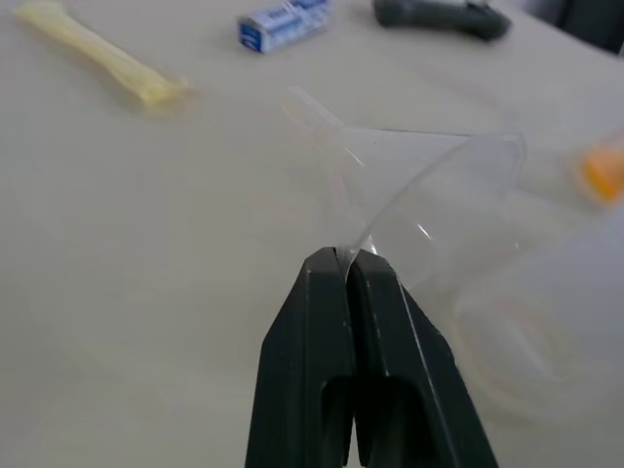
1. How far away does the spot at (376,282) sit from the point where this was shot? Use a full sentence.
From the lens, the spot at (376,282) is about 0.073 metres away.
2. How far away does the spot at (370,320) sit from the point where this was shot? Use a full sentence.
From the lens, the spot at (370,320) is about 0.065 metres away.
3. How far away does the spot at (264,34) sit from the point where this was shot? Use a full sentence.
From the lens, the spot at (264,34) is about 0.439 metres away.
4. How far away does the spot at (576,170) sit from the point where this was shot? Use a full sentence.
From the lens, the spot at (576,170) is about 0.385 metres away.
